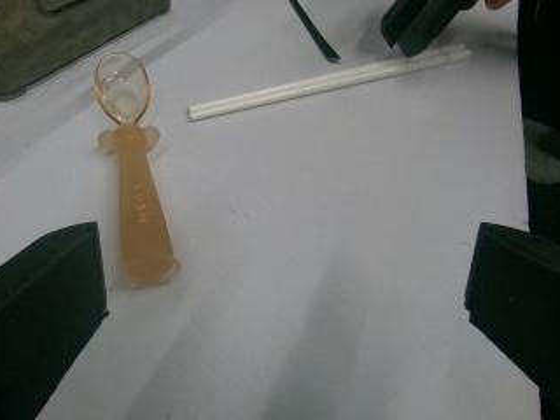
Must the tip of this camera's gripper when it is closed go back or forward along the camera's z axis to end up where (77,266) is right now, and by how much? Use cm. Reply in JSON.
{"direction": "back", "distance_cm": 4.4}

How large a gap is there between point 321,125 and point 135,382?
0.538 feet

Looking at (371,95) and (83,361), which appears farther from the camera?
(371,95)

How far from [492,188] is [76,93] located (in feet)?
0.77

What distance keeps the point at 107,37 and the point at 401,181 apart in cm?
19.3

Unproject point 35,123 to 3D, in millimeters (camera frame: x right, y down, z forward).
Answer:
(-119, -42, 176)

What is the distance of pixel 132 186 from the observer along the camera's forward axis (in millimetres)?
146

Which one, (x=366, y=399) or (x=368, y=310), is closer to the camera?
(x=366, y=399)

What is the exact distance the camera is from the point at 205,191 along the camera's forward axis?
0.566 ft

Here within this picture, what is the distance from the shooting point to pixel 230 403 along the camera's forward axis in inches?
4.73

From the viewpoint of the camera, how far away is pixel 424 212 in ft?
0.64

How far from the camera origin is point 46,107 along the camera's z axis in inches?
7.23

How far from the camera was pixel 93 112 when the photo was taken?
0.620 ft

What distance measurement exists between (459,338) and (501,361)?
1.7cm

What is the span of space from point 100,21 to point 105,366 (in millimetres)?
193

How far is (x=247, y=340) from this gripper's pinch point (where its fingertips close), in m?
0.05

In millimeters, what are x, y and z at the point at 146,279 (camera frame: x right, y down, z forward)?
(-48, 25, 133)

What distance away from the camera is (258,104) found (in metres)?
0.22

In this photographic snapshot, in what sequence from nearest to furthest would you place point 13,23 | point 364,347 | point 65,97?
point 364,347 → point 13,23 → point 65,97

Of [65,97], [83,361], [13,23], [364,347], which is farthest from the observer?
[65,97]

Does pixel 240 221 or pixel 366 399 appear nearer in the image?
pixel 366 399

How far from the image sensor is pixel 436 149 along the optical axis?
23.2 cm

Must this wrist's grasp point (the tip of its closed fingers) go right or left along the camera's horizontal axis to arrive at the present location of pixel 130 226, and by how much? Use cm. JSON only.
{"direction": "left", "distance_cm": 5.5}

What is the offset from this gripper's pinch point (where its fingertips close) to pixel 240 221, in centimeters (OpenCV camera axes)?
(-1.8, -0.3, 5.3)

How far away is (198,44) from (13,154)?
0.14 metres

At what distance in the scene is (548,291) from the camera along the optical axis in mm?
70

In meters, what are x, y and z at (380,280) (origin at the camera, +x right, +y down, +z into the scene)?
(0.042, 0.030, 0.163)
